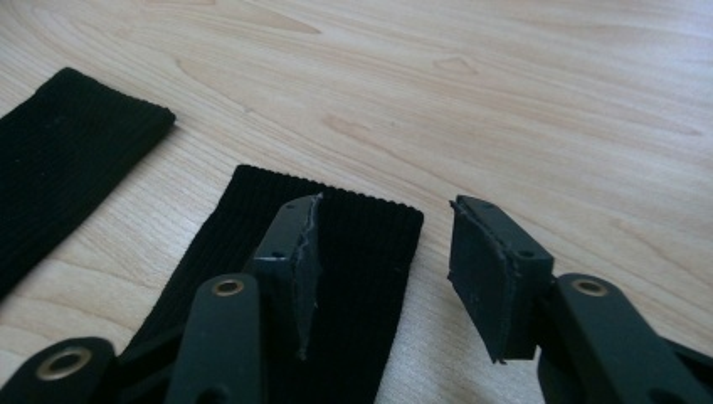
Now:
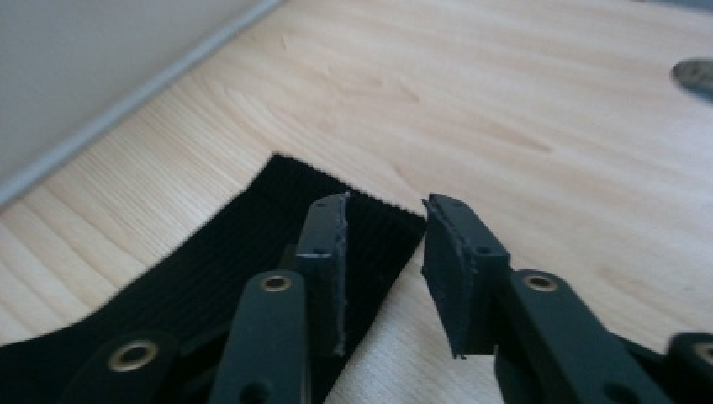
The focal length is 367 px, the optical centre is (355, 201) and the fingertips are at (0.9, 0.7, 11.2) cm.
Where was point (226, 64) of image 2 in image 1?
out of view
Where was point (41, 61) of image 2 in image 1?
out of view
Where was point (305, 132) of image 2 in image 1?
[101, 39]
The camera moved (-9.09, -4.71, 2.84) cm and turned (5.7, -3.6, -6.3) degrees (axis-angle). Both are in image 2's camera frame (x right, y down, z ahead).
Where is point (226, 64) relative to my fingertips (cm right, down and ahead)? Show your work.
Match in image 1: out of view, so can't triangulate
Depth ≈ 22.9 cm
Right of the camera ≈ -8.2 cm
Down from the camera ≈ -8.6 cm
Offset = (right, down, depth) - fingertips = (-8.2, -8.6, 22.9) - (0.9, 0.7, 11.2) = (-9.1, -9.3, 11.7) cm
If I closed now, would that point be between the fingertips? no
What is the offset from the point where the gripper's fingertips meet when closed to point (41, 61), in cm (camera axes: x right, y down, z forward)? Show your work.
Match in image 1: out of view, so can't triangulate
Depth ≈ 15.8 cm
Right of the camera ≈ -13.7 cm
Down from the camera ≈ -6.1 cm
Offset = (right, down, depth) - fingertips = (-13.7, -6.1, 15.8) - (0.9, 0.7, 11.2) = (-14.6, -6.8, 4.6) cm
If I closed now, would that point be between the fingertips? no
